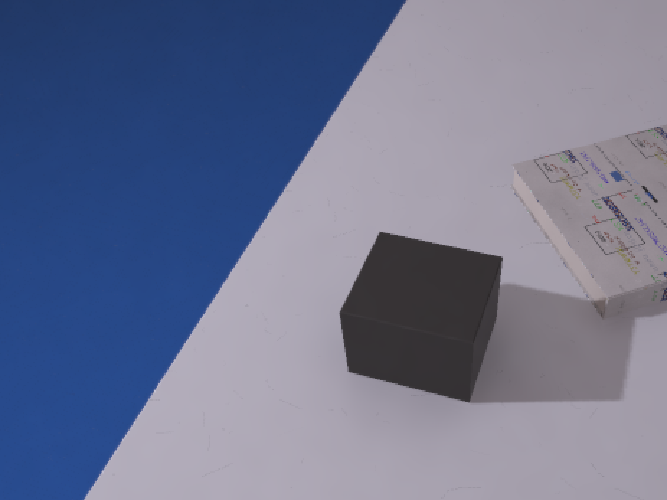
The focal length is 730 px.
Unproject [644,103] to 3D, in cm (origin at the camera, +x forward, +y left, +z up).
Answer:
(59.7, -25.8, 12.2)

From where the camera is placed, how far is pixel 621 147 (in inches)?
20.78

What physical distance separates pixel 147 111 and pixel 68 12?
670 mm

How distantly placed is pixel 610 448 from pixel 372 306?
152 mm

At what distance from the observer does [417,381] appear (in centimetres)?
41.4

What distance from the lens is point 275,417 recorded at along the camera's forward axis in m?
0.418

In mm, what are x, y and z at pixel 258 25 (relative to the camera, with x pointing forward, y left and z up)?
(2355, 222, 682)

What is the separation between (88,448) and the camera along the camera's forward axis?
1329 millimetres

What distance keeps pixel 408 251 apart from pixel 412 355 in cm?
6.2

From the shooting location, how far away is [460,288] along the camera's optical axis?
398mm

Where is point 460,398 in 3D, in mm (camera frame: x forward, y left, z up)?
(410, -73, -85)

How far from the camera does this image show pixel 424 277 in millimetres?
407

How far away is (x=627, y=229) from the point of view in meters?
0.468

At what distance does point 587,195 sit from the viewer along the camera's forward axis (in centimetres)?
49.5

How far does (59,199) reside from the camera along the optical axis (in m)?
1.839
